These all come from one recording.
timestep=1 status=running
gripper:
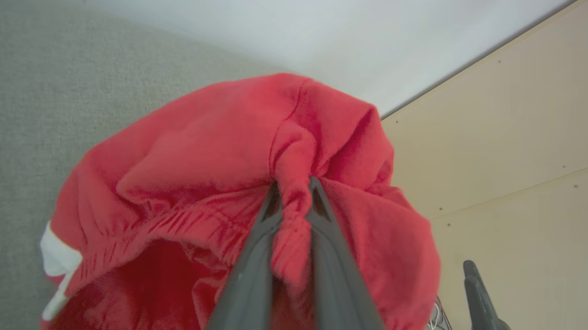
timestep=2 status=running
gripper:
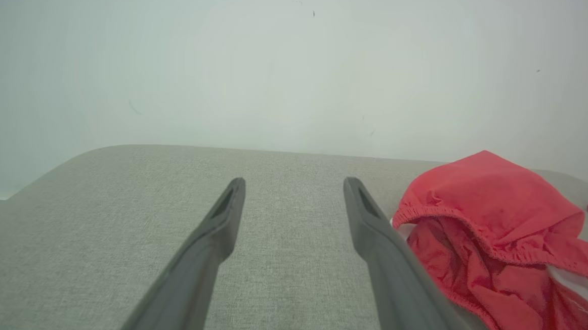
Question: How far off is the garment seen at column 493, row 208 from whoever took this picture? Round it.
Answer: ~22cm

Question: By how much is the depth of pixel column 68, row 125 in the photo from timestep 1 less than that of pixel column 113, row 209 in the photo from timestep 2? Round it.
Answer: 9cm

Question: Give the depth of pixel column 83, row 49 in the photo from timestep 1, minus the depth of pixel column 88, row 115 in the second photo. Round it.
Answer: -36cm

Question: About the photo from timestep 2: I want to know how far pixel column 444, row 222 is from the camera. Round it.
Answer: ~22cm

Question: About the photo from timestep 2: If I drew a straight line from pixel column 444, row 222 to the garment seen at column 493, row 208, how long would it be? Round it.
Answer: ~4cm

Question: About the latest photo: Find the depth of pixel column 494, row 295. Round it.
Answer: ~18cm

